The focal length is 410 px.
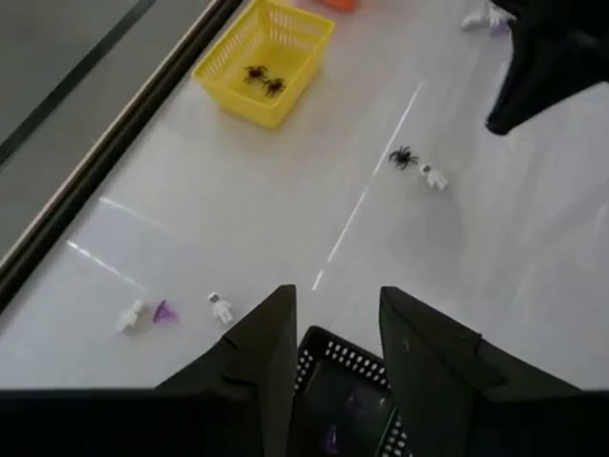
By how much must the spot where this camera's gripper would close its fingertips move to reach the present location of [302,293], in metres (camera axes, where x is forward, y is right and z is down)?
(0.305, -0.011, 0.046)

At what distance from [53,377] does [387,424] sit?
31.7cm

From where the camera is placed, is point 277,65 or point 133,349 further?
point 277,65

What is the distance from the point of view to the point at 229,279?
0.423 m

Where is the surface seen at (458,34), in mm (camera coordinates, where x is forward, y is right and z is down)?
(555, 208, -261)

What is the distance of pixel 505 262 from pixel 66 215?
1.565 feet

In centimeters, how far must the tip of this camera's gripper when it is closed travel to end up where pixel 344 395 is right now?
29.4

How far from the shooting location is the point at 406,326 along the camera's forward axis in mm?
83

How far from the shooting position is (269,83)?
1.721 feet

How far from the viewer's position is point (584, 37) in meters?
0.266

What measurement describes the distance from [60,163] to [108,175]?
48.99 inches

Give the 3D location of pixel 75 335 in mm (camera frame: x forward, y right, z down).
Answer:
(405, -229, 107)

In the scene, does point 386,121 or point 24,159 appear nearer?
point 386,121

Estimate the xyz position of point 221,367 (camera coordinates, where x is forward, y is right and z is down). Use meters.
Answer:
(0.064, -0.013, 0.022)

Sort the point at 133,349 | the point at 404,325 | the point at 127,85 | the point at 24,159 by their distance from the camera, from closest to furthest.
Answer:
the point at 404,325 < the point at 133,349 < the point at 24,159 < the point at 127,85

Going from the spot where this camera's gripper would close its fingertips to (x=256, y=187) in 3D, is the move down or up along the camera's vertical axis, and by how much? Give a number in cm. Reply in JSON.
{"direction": "up", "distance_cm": 6.7}

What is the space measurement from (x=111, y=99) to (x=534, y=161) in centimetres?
161.0

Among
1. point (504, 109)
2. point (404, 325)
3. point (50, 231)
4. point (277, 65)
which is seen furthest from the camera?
point (277, 65)

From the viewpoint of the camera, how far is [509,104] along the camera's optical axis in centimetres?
32.0

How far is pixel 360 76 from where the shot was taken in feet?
1.740

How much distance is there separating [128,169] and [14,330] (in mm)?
207

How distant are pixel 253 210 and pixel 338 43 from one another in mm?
271

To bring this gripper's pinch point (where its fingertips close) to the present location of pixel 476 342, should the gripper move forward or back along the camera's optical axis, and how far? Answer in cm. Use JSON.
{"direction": "back", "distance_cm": 3.6}

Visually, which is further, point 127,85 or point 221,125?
point 127,85

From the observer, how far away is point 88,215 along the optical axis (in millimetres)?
461

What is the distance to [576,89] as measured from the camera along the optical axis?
0.988 feet

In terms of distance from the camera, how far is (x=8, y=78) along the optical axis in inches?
67.58
